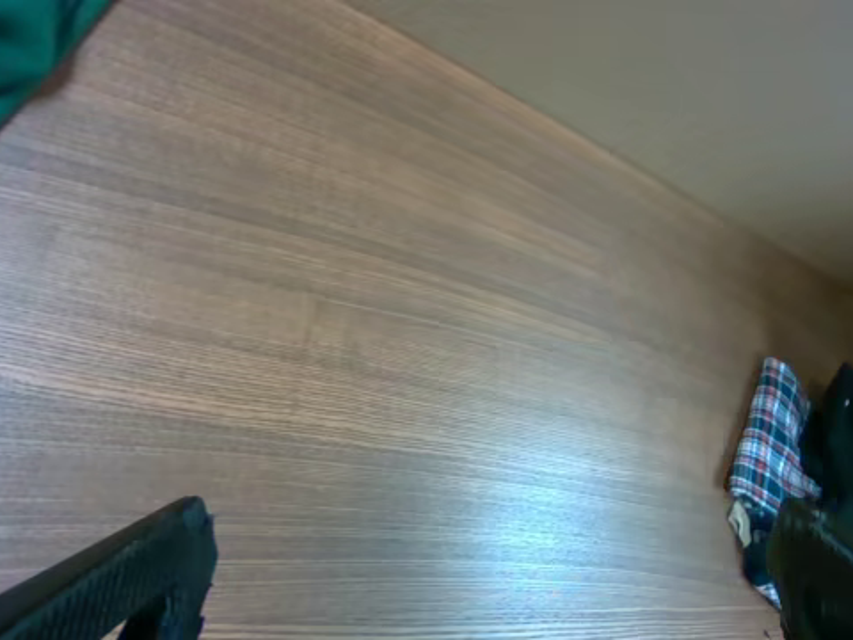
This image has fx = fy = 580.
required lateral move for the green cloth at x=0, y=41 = Left
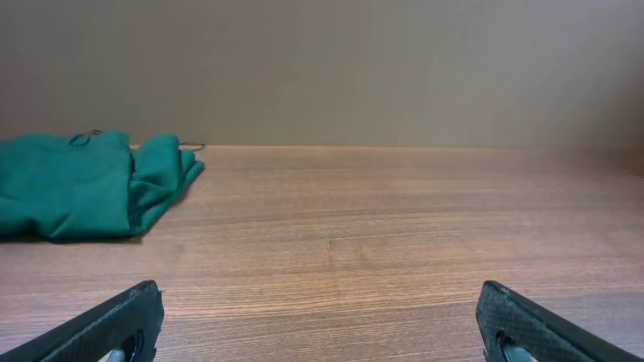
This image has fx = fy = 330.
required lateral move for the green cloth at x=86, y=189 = Left
